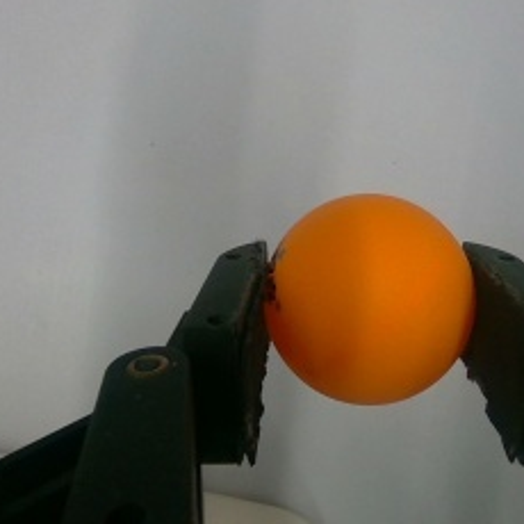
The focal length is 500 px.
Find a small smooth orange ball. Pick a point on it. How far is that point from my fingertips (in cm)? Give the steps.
Where the fingertips would meet: at (363, 283), depth: about 11.4 cm
Small smooth orange ball: at (370, 304), depth: about 7.3 cm
Forward = object depth - fingertip depth = 7.3 - 11.4 = -4.1 cm
Right of the fingertips: about -0.2 cm
Down from the fingertips: about 0.0 cm
Total distance = sqrt(forward^2 + right^2 + down^2) = sqrt((-4.1)^2 + (-0.2)^2 + 0.0^2) = 4.1 cm
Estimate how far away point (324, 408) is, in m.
0.257
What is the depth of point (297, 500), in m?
0.261
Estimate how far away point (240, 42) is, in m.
0.254
